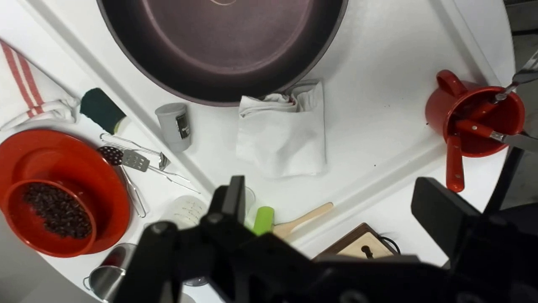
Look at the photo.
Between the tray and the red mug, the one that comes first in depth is the red mug.
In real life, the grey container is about 7.7 centimeters long.
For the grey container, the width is 4.3 centimeters.
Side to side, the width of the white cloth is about 12.9 centimeters.
